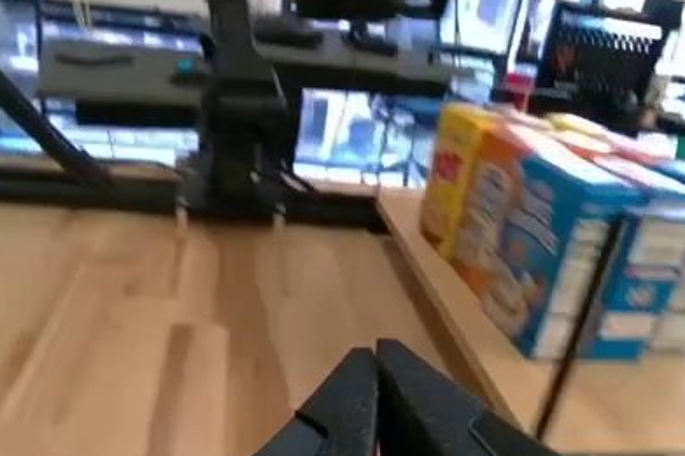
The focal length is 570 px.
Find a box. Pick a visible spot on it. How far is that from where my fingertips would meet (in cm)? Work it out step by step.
Where the fingertips would meet: pixel (377, 360), depth ≈ 10.9 cm
Box: pixel (466, 120), depth ≈ 48.0 cm
Ahead = object depth - fingertip depth = 48.0 - 10.9 = 37.1 cm
Right of the fingertips ≈ 11.2 cm
Down from the fingertips ≈ -14.0 cm
Straight-line distance = √(ahead² + right² + down²) = √(37.1² + 11.2² + (-14.0)²) = 41.2 cm
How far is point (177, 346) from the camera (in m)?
0.420
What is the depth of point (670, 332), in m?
0.392
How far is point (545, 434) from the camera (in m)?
0.293
